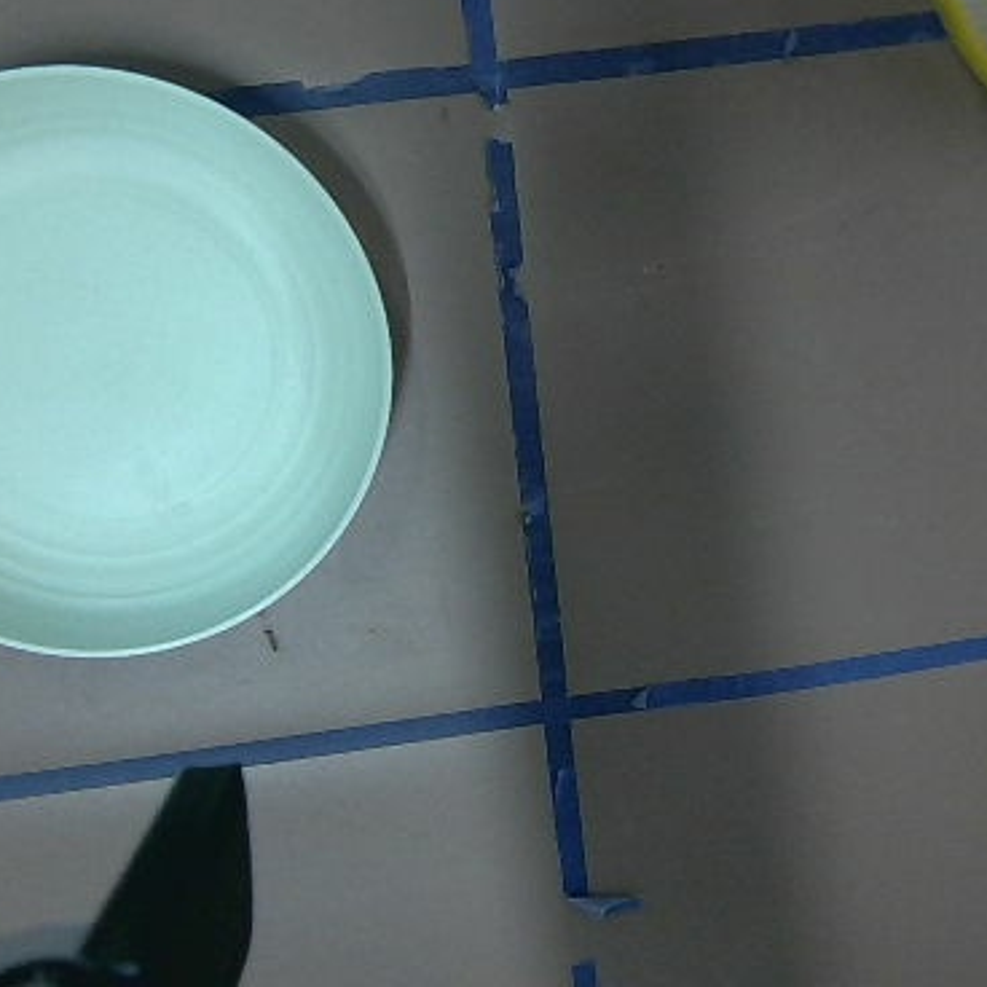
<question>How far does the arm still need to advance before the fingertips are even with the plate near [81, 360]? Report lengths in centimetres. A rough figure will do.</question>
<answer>28 centimetres or so.</answer>
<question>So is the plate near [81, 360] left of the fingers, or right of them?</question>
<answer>Left.</answer>
